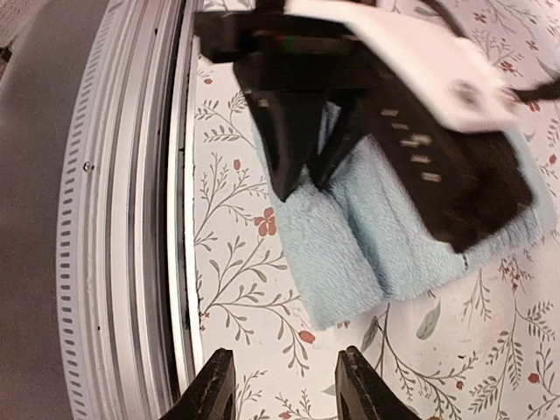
Tell me whether the spot at <351, 173> is closer to the camera than the spot at <135, 31>. Yes.
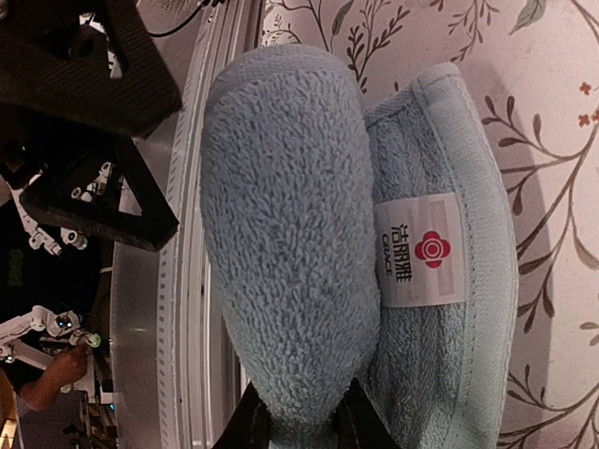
Tell me whether the spot at <318, 60> is closer to the camera than the spot at <127, 341>. Yes.
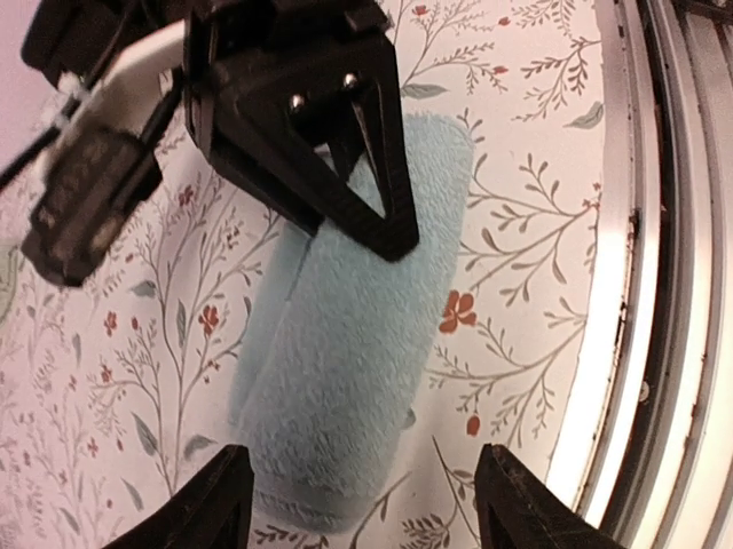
Tell me whether the spot at <394, 345> is closer to the camera than the spot at <424, 100>. Yes.
